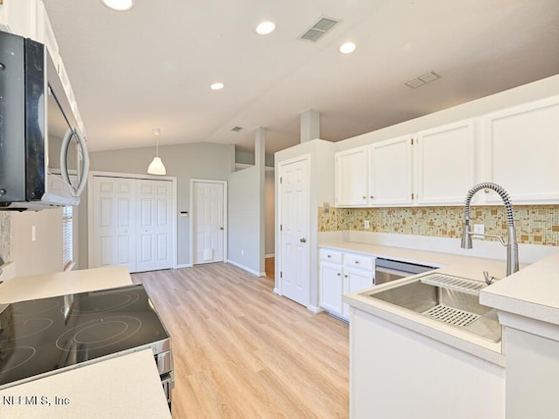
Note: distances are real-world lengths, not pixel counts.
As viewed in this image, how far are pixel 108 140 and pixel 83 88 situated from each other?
86.6 inches

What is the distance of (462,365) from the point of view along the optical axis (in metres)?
0.93

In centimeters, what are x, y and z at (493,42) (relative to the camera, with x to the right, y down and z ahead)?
(179, -139, 223)

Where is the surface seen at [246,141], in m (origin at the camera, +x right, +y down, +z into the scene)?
(-0.74, -1.51, 5.91)

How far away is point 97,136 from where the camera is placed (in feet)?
12.8

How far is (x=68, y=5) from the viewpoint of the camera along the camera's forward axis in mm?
1452

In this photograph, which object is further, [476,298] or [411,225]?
[411,225]

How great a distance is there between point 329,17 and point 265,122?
2.63 m

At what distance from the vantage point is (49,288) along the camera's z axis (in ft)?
4.69

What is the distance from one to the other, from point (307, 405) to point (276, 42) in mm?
2688

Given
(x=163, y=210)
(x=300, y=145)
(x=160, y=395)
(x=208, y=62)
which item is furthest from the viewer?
(x=163, y=210)

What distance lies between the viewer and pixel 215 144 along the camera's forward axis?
6.10 meters

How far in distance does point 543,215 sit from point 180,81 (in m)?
3.33

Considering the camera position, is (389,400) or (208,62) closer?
(389,400)

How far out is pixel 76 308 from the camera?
115 centimetres

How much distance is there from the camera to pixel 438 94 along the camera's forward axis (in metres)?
3.24

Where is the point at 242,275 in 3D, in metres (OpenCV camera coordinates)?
(-0.71, 1.25, 5.08)

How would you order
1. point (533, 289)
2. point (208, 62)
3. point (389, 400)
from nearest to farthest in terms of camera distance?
point (533, 289)
point (389, 400)
point (208, 62)

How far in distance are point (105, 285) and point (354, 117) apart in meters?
3.87

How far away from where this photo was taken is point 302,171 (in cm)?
351

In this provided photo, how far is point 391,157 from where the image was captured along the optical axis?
9.29 ft

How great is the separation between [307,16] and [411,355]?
84.1 inches
